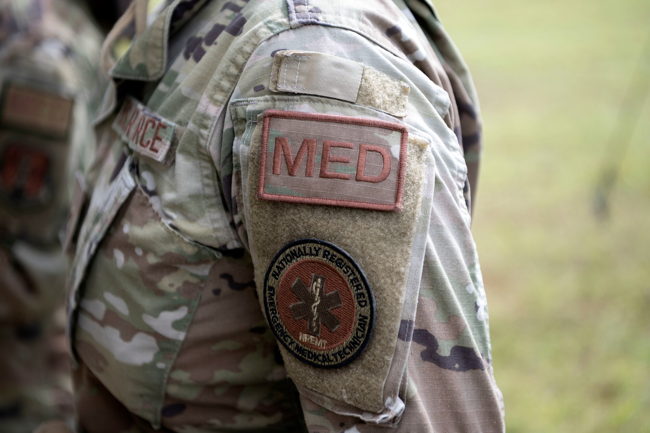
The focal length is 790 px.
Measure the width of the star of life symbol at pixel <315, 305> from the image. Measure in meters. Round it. roughly 0.04 meters
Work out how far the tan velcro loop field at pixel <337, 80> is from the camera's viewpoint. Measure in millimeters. roughly 477 millimeters
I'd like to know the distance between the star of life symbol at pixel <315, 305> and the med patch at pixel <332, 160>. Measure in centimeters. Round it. roughly 9 centimeters
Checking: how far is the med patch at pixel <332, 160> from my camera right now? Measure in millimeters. roughly 469 millimeters
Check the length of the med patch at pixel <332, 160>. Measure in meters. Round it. roughly 0.09 meters
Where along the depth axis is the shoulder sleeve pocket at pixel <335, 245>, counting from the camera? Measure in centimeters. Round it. roughly 47 centimeters
